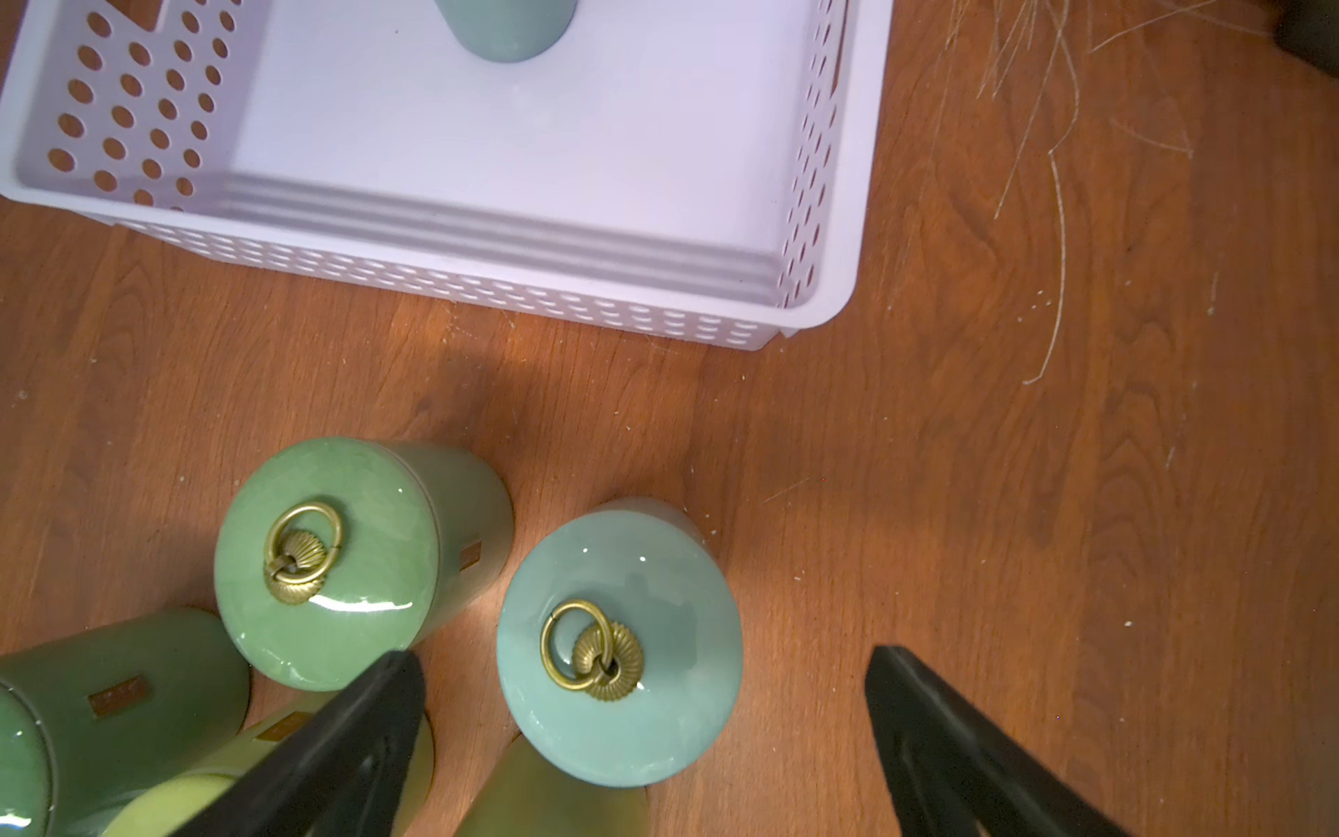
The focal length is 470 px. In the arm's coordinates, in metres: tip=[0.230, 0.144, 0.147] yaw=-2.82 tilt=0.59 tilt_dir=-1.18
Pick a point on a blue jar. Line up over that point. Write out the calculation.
Blue jar: at (620, 645)
Spot straight below the gripper: (660, 611)
Gap right in the picture ≈ -0.012 m
Gap up in the picture ≈ -0.008 m
Picture right, in the arm's axes = (cos(yaw), sin(yaw)) = (cos(-2.82), sin(-2.82)) = (-0.949, -0.316)
Picture up, in the arm's axes = (-sin(yaw), cos(yaw)) = (0.316, -0.949)
Move = gap right * picture right + gap up * picture up = -0.012 * (-0.949, -0.316) + (-0.008) * (0.316, -0.949) = (0.009, 0.011) m
New position = tip + move = (0.230, 0.144) + (0.009, 0.011) = (0.239, 0.155) m
Length of the move = sqrt(0.009^2 + 0.011^2) = 0.014 m
Already lined up (within 0.02 m)? 0.014 < 0.02, so yes
